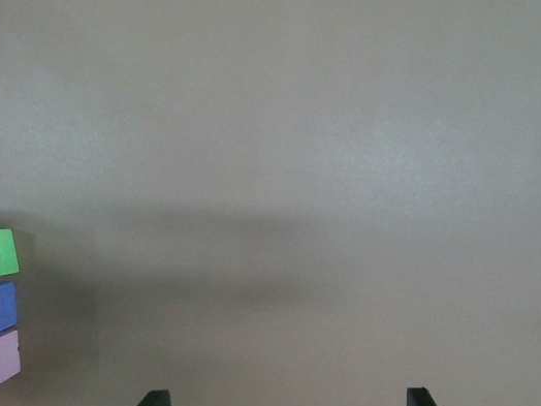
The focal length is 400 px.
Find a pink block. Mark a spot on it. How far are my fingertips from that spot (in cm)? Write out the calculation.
Where the fingertips would meet: pixel (289, 395), depth: about 16.4 cm
Pink block: pixel (0, 346), depth: about 51.8 cm
Forward = object depth - fingertip depth = 51.8 - 16.4 = 35.4 cm
Right of the fingertips: about -40.3 cm
Down from the fingertips: about 6.7 cm
Straight-line distance = sqrt(forward^2 + right^2 + down^2) = sqrt(35.4^2 + (-40.3)^2 + 6.7^2) = 54.1 cm
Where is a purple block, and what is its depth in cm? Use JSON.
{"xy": [0, 314], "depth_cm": 51.8}
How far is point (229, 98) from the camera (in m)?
0.493
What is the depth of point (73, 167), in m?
0.510
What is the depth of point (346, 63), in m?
0.483
